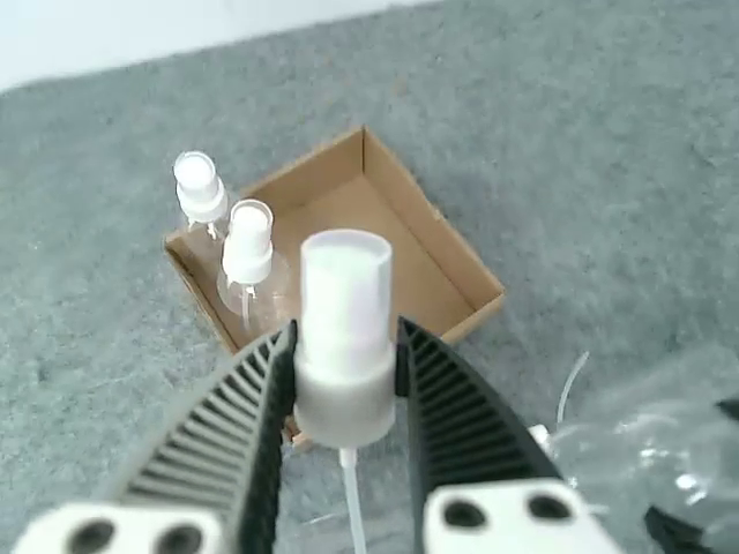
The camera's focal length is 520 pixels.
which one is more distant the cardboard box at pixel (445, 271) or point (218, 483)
The cardboard box at pixel (445, 271)
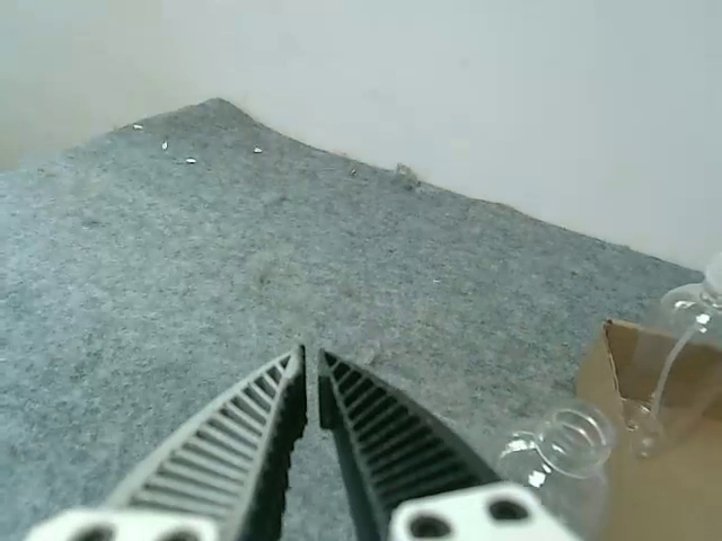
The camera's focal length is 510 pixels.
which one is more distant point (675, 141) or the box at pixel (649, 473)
Point (675, 141)
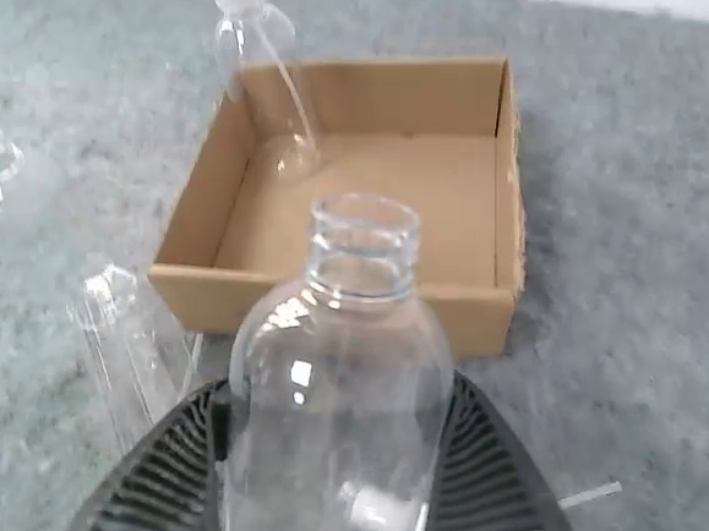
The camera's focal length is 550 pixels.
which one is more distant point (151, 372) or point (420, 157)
Point (420, 157)
